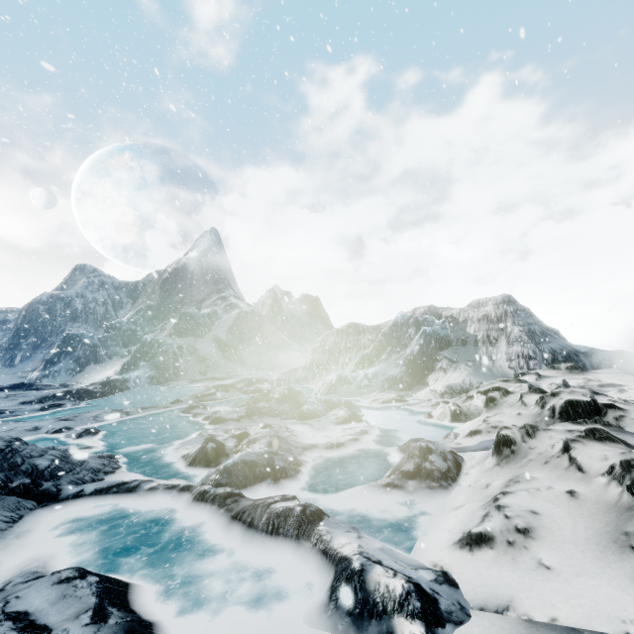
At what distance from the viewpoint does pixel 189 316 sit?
4884 cm

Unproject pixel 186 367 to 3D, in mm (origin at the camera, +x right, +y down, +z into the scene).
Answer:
(-17105, 6569, 41625)

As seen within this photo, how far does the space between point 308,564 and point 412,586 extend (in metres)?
1.52

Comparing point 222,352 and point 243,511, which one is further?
point 222,352

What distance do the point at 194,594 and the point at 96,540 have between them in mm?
2366

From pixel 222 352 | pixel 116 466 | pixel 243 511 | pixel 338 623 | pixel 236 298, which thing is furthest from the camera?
pixel 236 298

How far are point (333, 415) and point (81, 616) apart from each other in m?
9.41

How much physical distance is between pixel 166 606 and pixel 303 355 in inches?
2206

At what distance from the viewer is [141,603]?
3.52 m

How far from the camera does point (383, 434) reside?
10.1 metres

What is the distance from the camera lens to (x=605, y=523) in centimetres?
335

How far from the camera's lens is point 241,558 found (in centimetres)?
431

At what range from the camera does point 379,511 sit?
17.4 feet

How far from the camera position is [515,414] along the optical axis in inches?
330

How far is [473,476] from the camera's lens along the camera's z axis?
19.4ft

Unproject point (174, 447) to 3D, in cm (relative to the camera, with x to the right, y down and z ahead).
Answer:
(-432, 396, 964)

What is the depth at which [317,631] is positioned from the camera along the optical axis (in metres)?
3.02

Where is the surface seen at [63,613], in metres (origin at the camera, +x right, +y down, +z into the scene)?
(-2.39, 2.80, 2.99)

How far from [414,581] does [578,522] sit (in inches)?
77.9

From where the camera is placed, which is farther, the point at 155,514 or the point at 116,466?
the point at 116,466

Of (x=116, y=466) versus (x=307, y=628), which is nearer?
(x=307, y=628)

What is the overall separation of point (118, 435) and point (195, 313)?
1545 inches

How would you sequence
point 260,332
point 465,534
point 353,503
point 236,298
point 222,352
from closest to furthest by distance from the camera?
point 465,534, point 353,503, point 222,352, point 260,332, point 236,298
